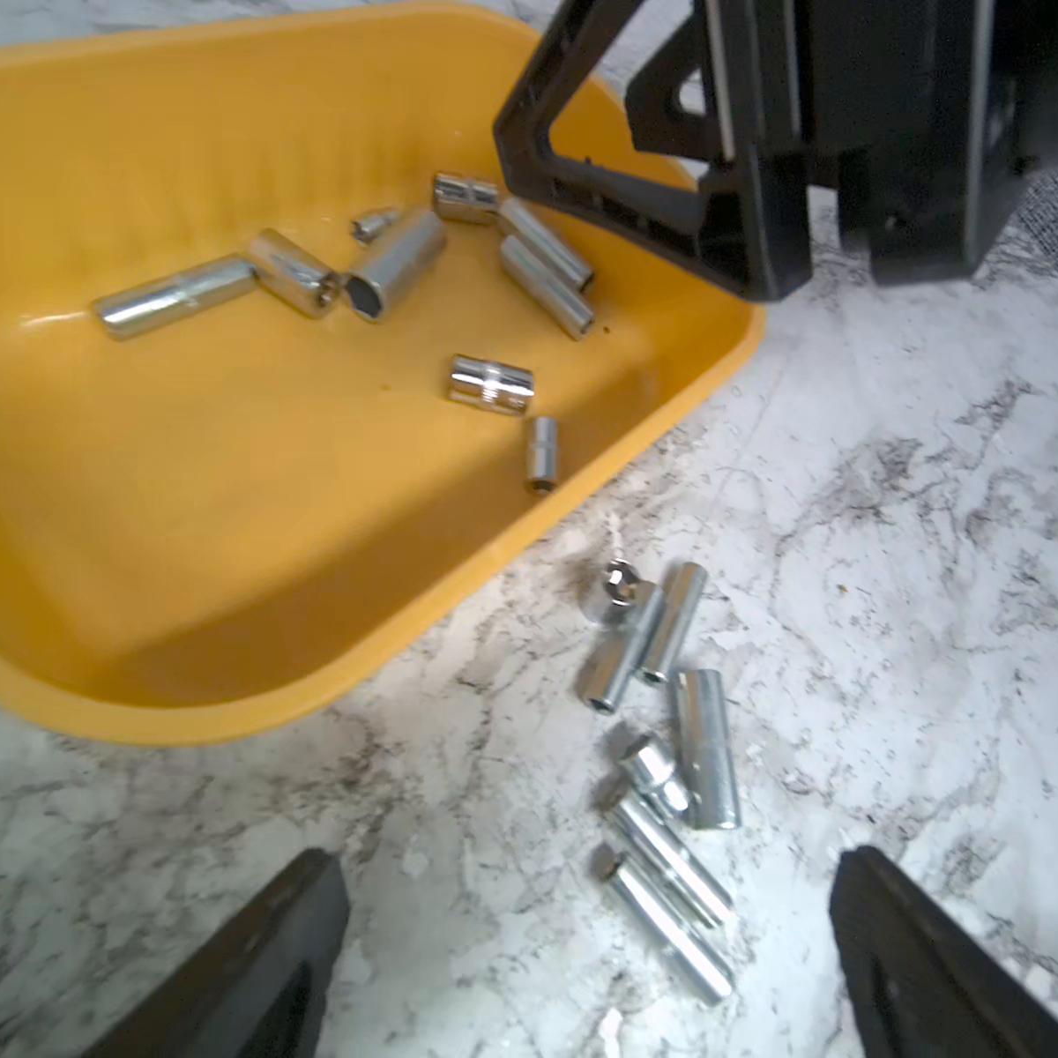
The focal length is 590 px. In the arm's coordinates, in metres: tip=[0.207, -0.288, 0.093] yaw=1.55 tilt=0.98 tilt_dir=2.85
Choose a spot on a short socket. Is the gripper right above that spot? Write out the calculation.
Short socket: pixel (293, 273)
Where the gripper would land: (467, 863)
Error right in the image ~ -0.075 m
Error up in the image ~ 0.163 m
Image right, in the arm's axes = (cos(yaw), sin(yaw)) = (cos(1.55), sin(1.55)) = (0.021, 1.000)
Image up, in the arm's axes = (-sin(yaw), cos(yaw)) = (-1.000, 0.021)
Move = error right * image right + error up * image up = -0.075 * (0.021, 1.000) + 0.163 * (-1.000, 0.021) = (-0.165, -0.072) m
Target = tip + move = (0.207, -0.288) + (-0.165, -0.072) = (0.042, -0.360) m
Distance to move = sqrt((-0.165)**2 + (-0.072)**2) = 0.180 m
Lined up (within 0.02 m)? 0.180 >= 0.02, so no
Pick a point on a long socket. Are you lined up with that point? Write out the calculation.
Long socket: pixel (693, 957)
Where the gripper would land: (467, 863)
Error right in the image ~ 0.063 m
Error up in the image ~ -0.022 m
Image right, in the arm's axes = (cos(yaw), sin(yaw)) = (cos(1.55), sin(1.55)) = (0.021, 1.000)
Image up, in the arm's axes = (-sin(yaw), cos(yaw)) = (-1.000, 0.021)
Move = error right * image right + error up * image up = 0.063 * (0.021, 1.000) + (-0.022) * (-1.000, 0.021) = (0.023, 0.063) m
Target = tip + move = (0.207, -0.288) + (0.023, 0.063) = (0.230, -0.225) m
Distance to move = sqrt(0.023**2 + 0.063**2) = 0.067 m
Lined up (within 0.02 m)? 0.067 >= 0.02, so no
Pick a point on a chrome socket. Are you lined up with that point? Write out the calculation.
Chrome socket: pixel (169, 299)
Where the gripper would land: (467, 863)
Error right in the image ~ -0.106 m
Error up in the image ~ 0.144 m
Image right, in the arm's axes = (cos(yaw), sin(yaw)) = (cos(1.55), sin(1.55)) = (0.021, 1.000)
Image up, in the arm's axes = (-sin(yaw), cos(yaw)) = (-1.000, 0.021)
Move = error right * image right + error up * image up = -0.106 * (0.021, 1.000) + 0.144 * (-1.000, 0.021) = (-0.146, -0.103) m
Target = tip + move = (0.207, -0.288) + (-0.146, -0.103) = (0.061, -0.391) m
Distance to move = sqrt((-0.146)**2 + (-0.103)**2) = 0.179 m
Lined up (within 0.02 m)? 0.179 >= 0.02, so no
